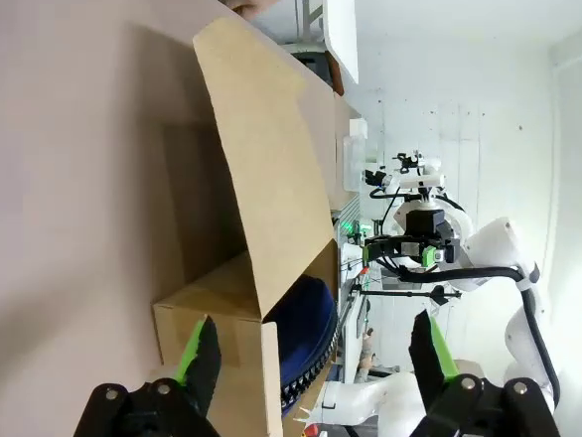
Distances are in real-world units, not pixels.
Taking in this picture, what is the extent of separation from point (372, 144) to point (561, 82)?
1.846 m

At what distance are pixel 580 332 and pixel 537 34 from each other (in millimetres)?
2362

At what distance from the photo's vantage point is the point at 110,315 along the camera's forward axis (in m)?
0.206

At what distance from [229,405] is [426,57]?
10.396 feet

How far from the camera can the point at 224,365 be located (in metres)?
0.236

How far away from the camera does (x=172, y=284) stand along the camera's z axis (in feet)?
0.889

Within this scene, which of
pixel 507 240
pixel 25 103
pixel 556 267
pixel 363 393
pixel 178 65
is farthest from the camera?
pixel 556 267

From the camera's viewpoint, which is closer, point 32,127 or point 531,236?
point 32,127

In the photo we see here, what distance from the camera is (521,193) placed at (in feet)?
9.052

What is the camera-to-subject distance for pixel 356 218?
247.5cm

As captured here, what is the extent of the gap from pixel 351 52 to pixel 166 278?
1115mm

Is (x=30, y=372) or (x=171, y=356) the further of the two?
(x=171, y=356)

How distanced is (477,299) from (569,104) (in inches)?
78.90

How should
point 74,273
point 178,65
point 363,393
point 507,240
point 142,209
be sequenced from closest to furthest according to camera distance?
point 74,273, point 142,209, point 178,65, point 507,240, point 363,393

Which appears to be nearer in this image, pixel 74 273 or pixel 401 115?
pixel 74 273

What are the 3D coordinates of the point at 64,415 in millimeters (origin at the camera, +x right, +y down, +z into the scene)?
(-132, 115, 157)

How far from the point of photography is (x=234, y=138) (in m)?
0.226

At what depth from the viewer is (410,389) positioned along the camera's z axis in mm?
758

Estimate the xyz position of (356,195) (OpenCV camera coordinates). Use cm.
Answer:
(44.1, -15.8, 241.1)

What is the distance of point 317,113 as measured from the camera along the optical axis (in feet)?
2.281

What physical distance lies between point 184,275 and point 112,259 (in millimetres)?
84

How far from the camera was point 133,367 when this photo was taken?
22.3cm

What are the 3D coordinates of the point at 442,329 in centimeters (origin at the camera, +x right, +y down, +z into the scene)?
(152.2, 111.7, 329.2)
